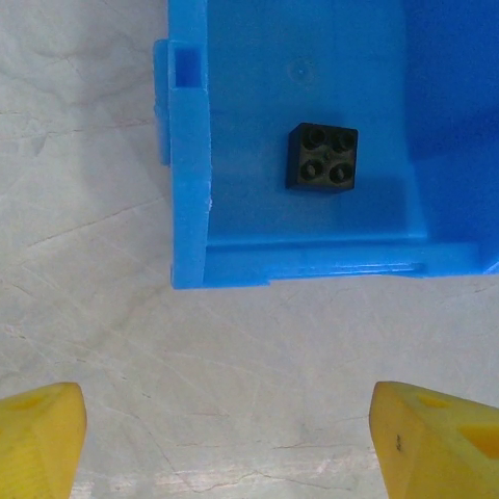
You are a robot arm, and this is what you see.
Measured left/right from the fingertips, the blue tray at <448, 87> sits 11.2 centimeters to the right.
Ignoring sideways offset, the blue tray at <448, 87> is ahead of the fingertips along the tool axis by 15.0 centimeters.
